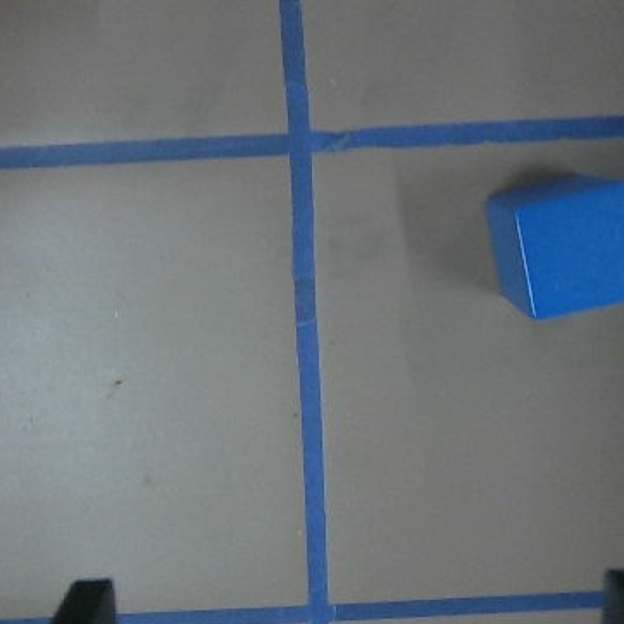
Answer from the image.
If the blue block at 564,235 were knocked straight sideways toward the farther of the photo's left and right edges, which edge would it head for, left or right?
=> left
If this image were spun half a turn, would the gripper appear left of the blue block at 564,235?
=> no
